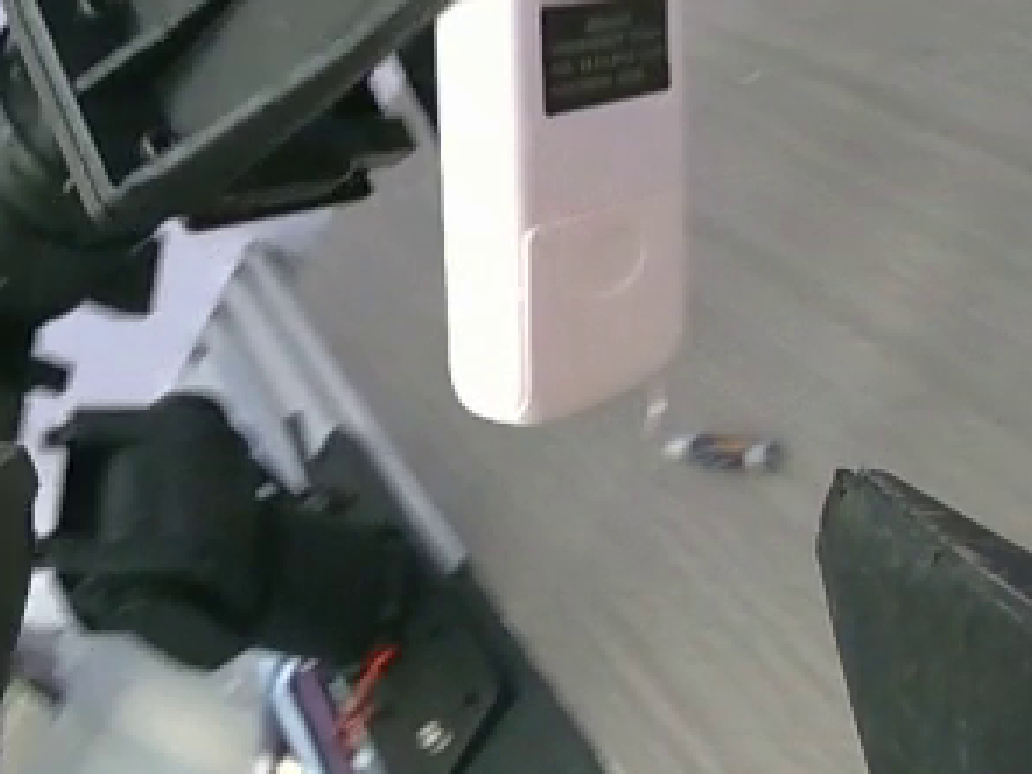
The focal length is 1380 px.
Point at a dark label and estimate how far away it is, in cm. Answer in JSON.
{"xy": [603, 50], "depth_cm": 21.7}
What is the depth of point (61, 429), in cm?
49.9
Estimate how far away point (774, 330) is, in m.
0.446
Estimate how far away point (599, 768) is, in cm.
44.5
